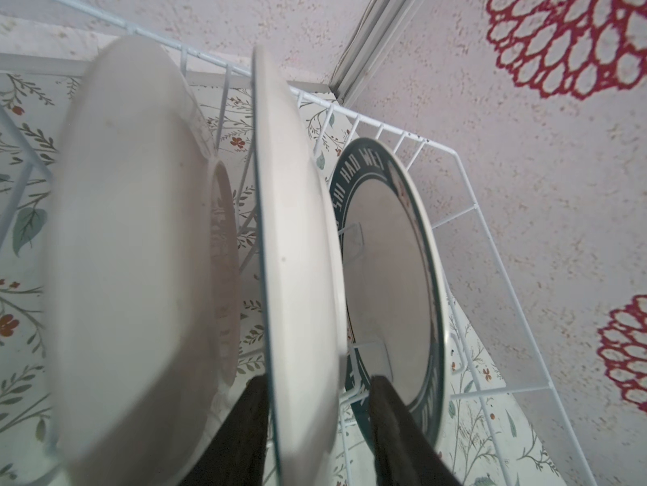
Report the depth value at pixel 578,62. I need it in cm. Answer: 28.0 cm
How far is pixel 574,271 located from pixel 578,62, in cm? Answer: 21.7 cm
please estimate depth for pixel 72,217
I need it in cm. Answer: 5.0 cm
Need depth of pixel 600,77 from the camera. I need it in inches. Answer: 10.7 in
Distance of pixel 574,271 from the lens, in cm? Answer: 32.9 cm
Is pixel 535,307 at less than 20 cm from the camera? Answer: no
